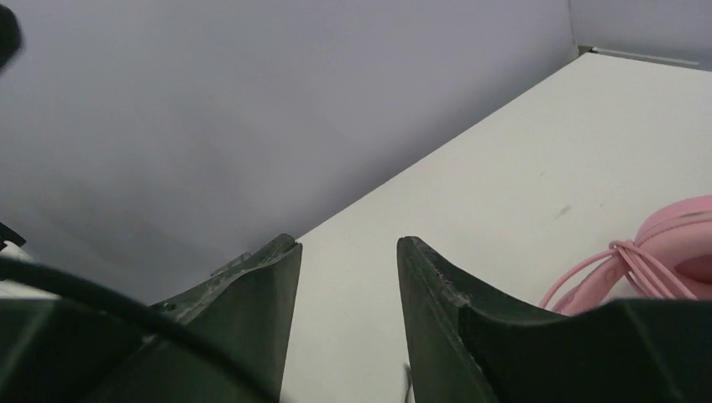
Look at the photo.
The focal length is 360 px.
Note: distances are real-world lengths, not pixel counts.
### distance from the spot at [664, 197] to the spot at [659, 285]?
168 mm

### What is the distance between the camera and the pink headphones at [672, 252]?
253 mm

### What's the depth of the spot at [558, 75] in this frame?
617 mm

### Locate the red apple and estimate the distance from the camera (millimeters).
not visible

